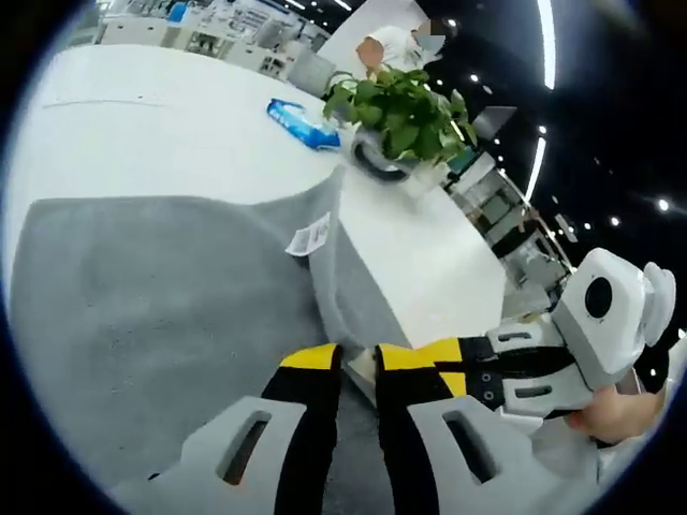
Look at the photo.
distance from camera to the spot at pixel (348, 312)?

It's 202 millimeters away.

Depth to the spot at pixel (174, 346), please.

93 millimeters.

For this photo, is the spot at pixel (186, 365) or the spot at pixel (419, 238) closer to the camera?

the spot at pixel (186, 365)

Range to the spot at pixel (233, 241)?

The spot at pixel (233, 241) sits about 170 millimeters away.

Which one is farther, camera-wise: the spot at pixel (444, 376) or the spot at pixel (283, 241)?

That would be the spot at pixel (283, 241).

Determine the distance from the spot at pixel (233, 241) to the spot at pixel (444, 376).

It's about 177 millimeters.

